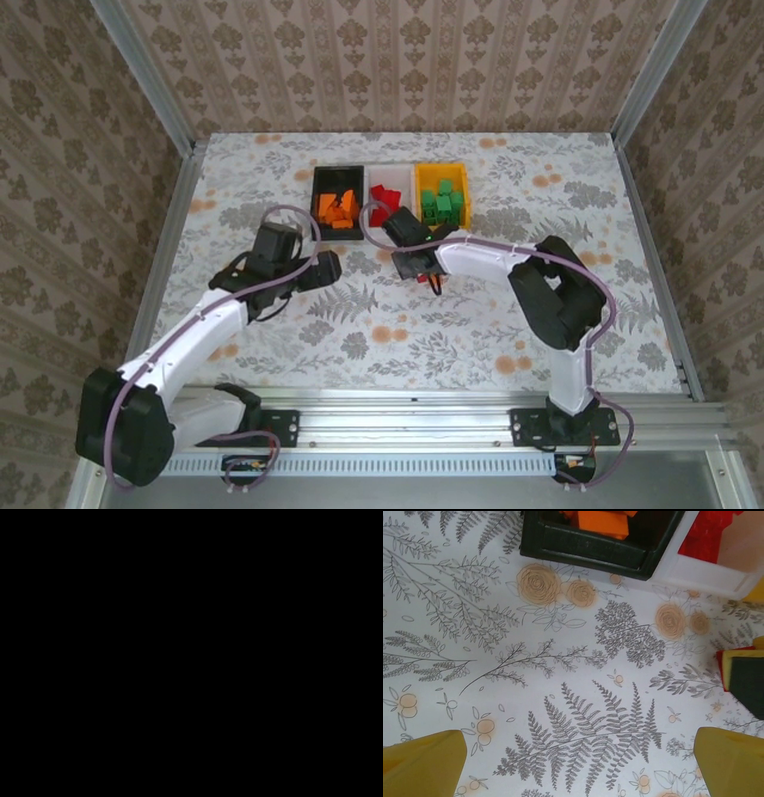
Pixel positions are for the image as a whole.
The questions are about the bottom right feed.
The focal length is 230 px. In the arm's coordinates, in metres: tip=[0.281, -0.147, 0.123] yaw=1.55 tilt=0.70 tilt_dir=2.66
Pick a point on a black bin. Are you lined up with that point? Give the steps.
Black bin: pixel (585, 552)
Where the gripper would land, going straight down: (533, 715)
Offset right in the image: about 0.034 m
Offset up in the image: about 0.134 m
Image right, in the arm's axes = (cos(yaw), sin(yaw)) = (cos(1.55), sin(1.55)) = (0.021, 1.000)
Image up, in the arm's axes = (-sin(yaw), cos(yaw)) = (-1.000, 0.021)
Move = offset right * image right + offset up * image up = 0.034 * (0.021, 1.000) + 0.134 * (-1.000, 0.021) = (-0.133, 0.037) m
New position = tip + move = (0.281, -0.147) + (-0.133, 0.037) = (0.148, -0.110) m
Length of the move = sqrt((-0.133)^2 + 0.037^2) = 0.138 m
Lined up (within 0.02 m)? 0.138 >= 0.02, so no
